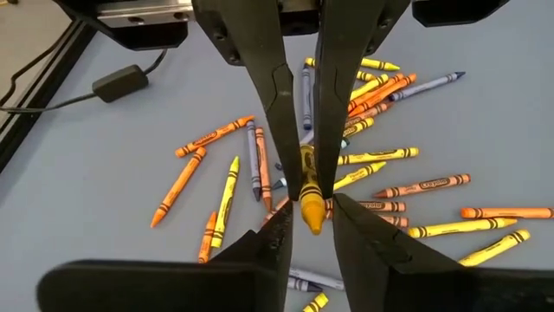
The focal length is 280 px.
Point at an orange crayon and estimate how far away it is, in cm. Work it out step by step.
Position in the image: (212, 137)
Opposite edges: (176, 154), (253, 116)
Apparent span = sqrt((253 - 176)^2 + (154 - 116)^2) = 86 px
Real span ≈ 9.3 cm
Distance = focal length * real span / apparent span = 280 * 9.3 / 86 = 30.3 cm
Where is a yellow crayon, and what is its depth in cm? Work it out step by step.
Position in the image: (235, 165)
Opposite edges: (215, 247), (237, 156)
Apparent span = sqrt((237 - 215)^2 + (247 - 156)^2) = 94 px
Real span ≈ 9.2 cm
Distance = focal length * real span / apparent span = 280 * 9.2 / 94 = 27.4 cm
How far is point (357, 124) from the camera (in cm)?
29.4
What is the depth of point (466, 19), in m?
0.137
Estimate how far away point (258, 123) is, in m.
0.313
